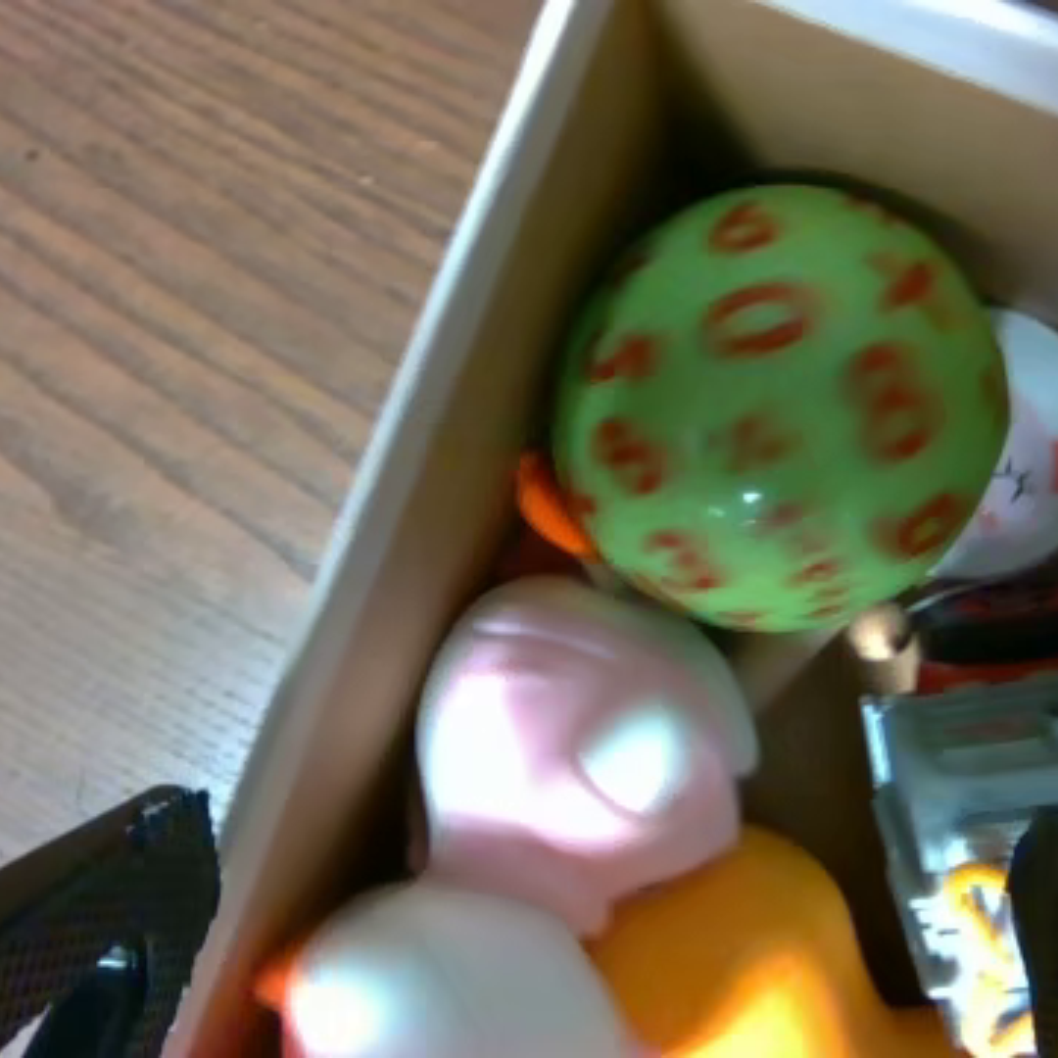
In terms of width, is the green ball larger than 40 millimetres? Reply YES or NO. YES
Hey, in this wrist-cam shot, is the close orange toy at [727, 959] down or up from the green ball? down
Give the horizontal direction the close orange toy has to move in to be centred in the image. left
